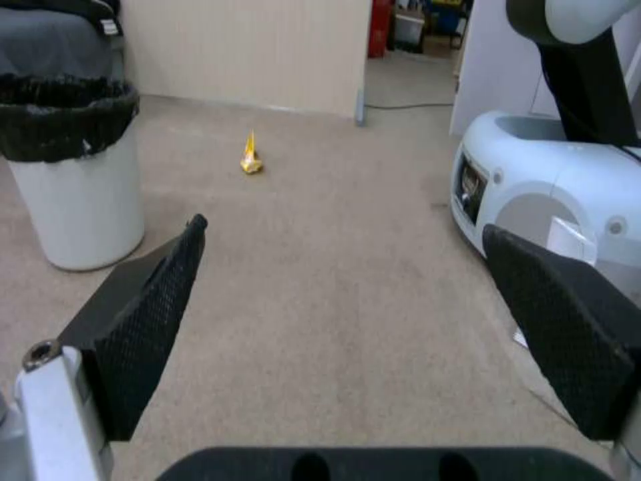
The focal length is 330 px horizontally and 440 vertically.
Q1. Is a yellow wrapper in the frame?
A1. Yes.

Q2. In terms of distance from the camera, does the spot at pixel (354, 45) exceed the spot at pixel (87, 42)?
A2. Yes.

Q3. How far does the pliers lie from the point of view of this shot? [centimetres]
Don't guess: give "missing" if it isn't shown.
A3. missing

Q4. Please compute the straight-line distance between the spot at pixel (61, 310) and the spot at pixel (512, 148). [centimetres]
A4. Around 89.6 centimetres.

